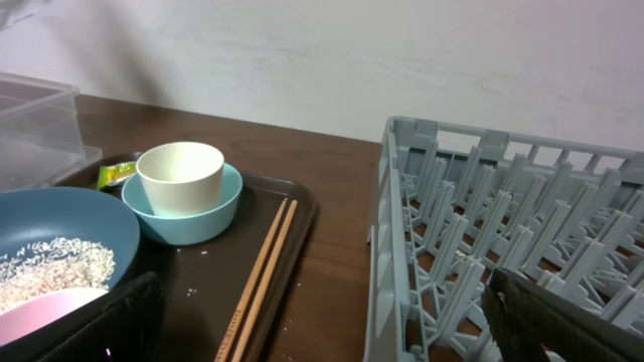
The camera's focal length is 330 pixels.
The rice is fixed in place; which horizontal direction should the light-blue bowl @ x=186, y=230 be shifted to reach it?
Left.
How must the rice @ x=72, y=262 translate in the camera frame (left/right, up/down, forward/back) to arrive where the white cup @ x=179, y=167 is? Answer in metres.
Right by 0.079 meters / up by 0.087 meters / forward by 0.041 meters.
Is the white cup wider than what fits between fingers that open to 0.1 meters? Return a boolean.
False
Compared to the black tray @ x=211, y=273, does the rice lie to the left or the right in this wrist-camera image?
Left.
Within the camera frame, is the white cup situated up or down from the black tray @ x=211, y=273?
Up.
